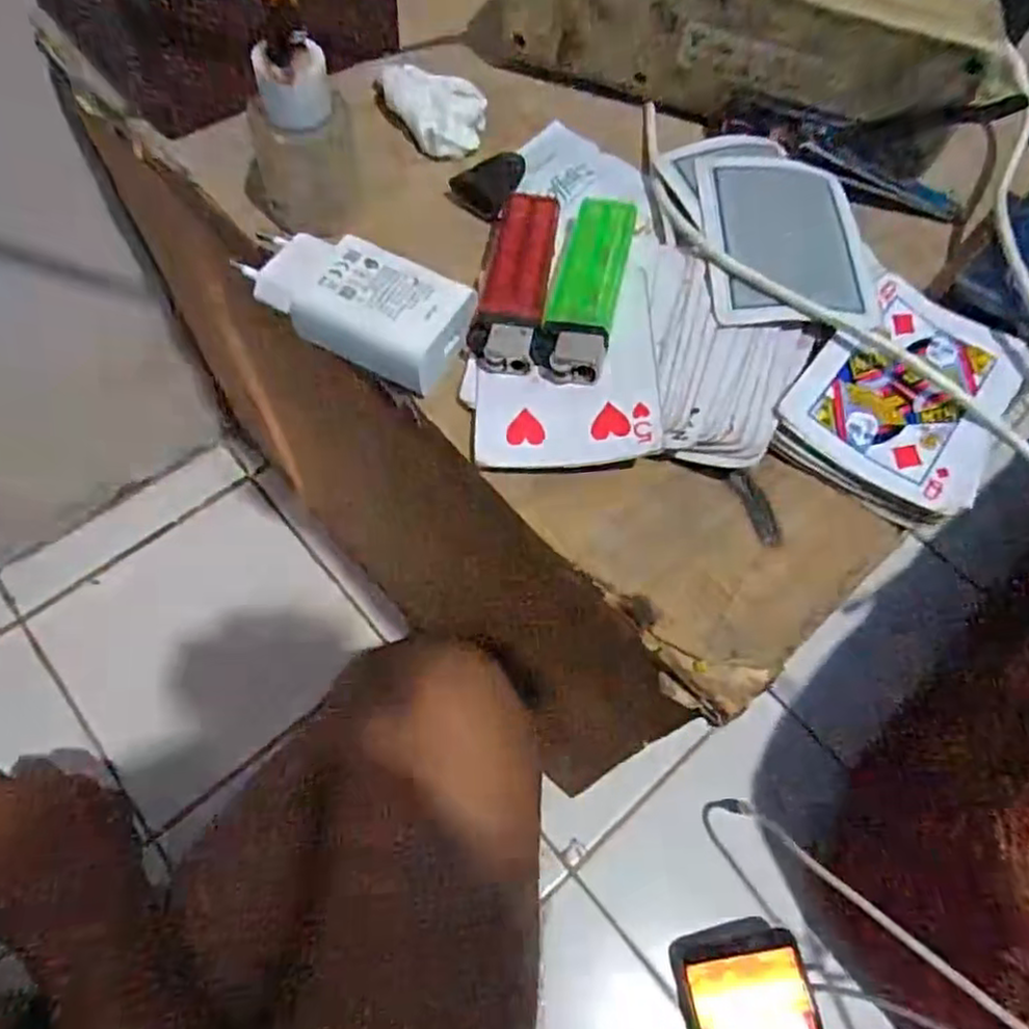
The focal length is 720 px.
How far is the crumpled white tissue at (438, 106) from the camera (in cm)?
31.4
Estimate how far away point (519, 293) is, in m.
0.26
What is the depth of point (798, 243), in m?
0.28
